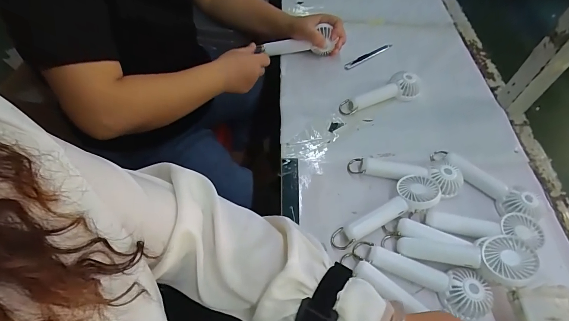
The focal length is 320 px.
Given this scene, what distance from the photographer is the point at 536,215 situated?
1.437ft

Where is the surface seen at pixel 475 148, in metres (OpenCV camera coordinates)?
(0.323, -0.020, 0.535)

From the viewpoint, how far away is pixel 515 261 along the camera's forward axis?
1.159 ft

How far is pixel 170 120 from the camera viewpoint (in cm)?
49.9

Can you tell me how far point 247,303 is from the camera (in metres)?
0.333

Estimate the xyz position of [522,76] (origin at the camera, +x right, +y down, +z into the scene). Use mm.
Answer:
(412, -145, 549)

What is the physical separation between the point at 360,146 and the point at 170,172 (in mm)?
305

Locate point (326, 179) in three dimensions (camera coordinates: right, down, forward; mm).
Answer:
(63, 29, 485)

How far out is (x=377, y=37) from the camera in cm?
69.8

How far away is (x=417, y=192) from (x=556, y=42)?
1.070 feet

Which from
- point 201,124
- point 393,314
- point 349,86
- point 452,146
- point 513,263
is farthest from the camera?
point 201,124

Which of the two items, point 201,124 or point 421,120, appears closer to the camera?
point 421,120

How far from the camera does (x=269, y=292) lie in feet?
0.947

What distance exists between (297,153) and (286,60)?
235mm

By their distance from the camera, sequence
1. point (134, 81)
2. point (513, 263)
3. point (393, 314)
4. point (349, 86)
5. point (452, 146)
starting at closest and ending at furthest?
point (393, 314) < point (513, 263) < point (134, 81) < point (452, 146) < point (349, 86)

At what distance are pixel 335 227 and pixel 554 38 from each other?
1.480 feet

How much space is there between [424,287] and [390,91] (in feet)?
1.112

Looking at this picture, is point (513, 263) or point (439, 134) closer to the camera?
point (513, 263)

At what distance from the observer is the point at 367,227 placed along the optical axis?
16.45 inches

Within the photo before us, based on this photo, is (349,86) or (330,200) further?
(349,86)

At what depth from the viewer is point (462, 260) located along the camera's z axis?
382 millimetres

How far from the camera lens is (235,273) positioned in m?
0.312

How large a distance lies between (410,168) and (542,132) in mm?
1059
